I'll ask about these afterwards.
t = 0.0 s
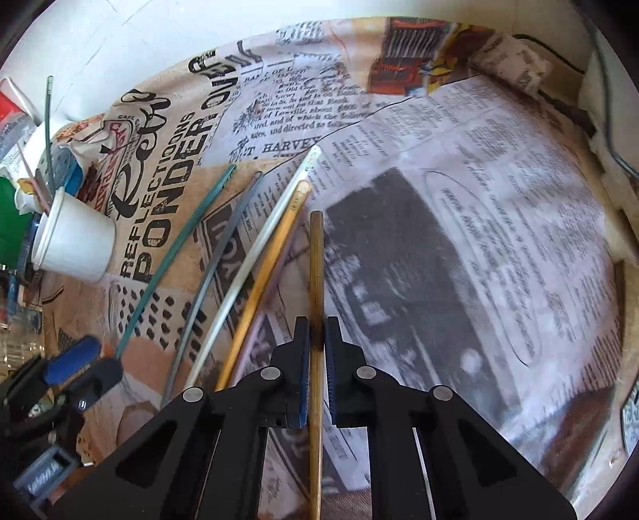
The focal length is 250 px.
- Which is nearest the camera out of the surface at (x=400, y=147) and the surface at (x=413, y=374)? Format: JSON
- {"estimate": "surface at (x=413, y=374)"}
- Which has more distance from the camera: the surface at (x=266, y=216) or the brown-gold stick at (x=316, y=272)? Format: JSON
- {"estimate": "surface at (x=266, y=216)"}
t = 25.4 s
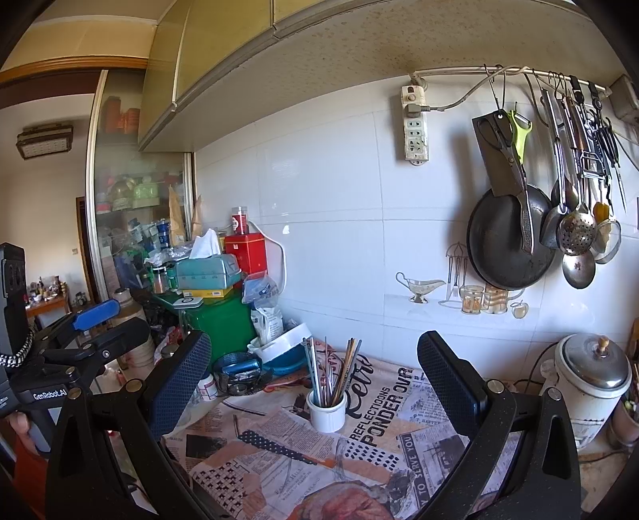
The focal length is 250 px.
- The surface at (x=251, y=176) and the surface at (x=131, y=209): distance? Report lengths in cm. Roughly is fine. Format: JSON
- {"estimate_cm": 59}
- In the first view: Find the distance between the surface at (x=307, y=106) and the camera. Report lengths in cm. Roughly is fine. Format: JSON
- {"estimate_cm": 18}
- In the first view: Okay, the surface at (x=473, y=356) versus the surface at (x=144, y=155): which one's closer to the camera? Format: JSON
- {"estimate": "surface at (x=473, y=356)"}
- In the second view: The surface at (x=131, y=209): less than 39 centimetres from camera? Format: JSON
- {"estimate": false}
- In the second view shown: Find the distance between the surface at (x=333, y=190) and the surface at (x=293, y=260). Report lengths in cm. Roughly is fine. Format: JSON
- {"estimate_cm": 26}
